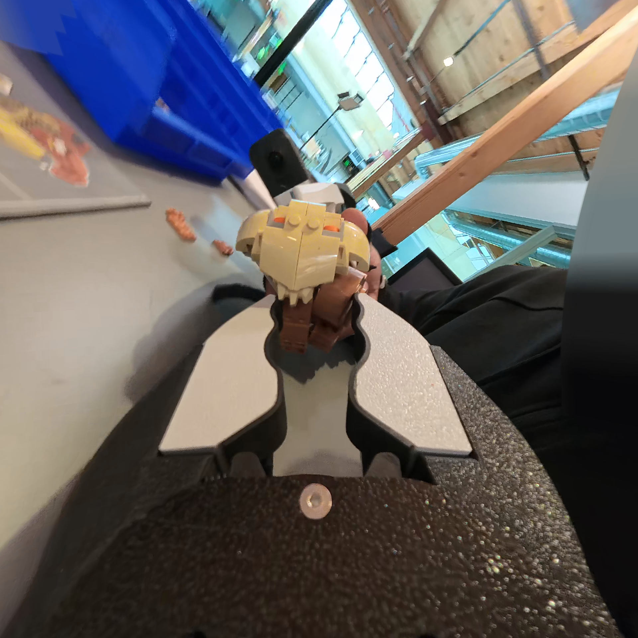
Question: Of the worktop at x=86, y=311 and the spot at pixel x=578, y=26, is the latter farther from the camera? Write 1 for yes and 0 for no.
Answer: 1

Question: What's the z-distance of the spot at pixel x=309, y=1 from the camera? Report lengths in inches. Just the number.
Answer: 175

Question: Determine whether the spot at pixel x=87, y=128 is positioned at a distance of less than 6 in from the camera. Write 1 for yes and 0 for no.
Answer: 0

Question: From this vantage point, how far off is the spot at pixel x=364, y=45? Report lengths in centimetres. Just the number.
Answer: 491

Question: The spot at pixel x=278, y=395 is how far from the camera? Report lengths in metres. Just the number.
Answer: 0.07

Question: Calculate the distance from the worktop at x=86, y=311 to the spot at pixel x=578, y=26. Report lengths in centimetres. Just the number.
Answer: 248

